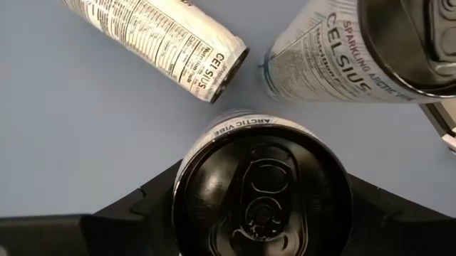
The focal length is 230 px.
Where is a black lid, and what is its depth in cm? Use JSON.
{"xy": [261, 202], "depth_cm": 7.3}
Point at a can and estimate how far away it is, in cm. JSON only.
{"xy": [164, 28], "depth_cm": 15.5}
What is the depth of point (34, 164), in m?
0.219
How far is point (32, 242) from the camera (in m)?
0.036
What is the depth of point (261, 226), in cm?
7.3
